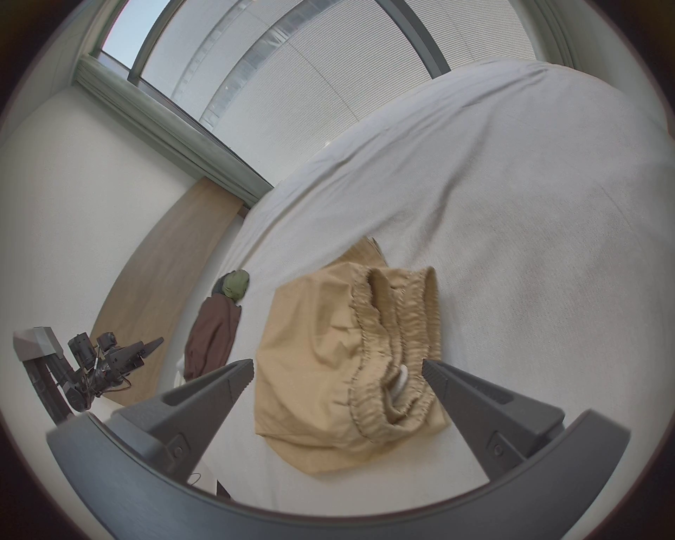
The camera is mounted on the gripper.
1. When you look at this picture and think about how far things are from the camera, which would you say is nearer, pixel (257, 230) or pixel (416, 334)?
pixel (416, 334)
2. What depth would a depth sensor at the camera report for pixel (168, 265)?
about 31.0 inches
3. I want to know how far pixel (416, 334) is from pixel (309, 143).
about 51.5 inches
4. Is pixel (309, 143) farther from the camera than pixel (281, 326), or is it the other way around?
pixel (309, 143)
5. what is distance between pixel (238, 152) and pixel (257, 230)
about 32.1 inches
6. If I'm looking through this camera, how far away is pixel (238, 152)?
about 43.3 inches
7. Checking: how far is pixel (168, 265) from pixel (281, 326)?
about 39.9 inches
